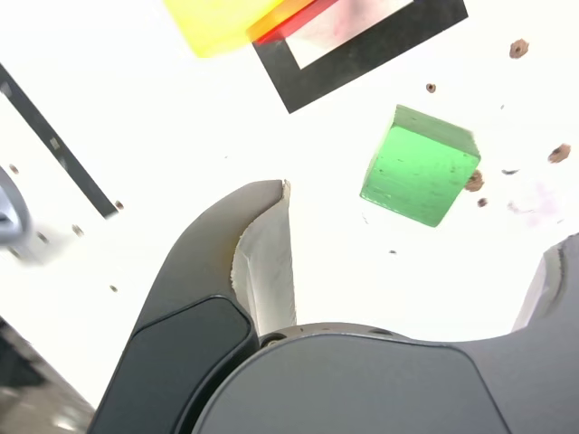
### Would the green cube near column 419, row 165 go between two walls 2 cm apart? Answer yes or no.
No

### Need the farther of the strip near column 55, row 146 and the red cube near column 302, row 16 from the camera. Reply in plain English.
It would be the strip.

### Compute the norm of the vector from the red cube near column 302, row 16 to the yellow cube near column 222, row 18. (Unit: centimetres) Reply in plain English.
Somewhere around 5.5 cm.

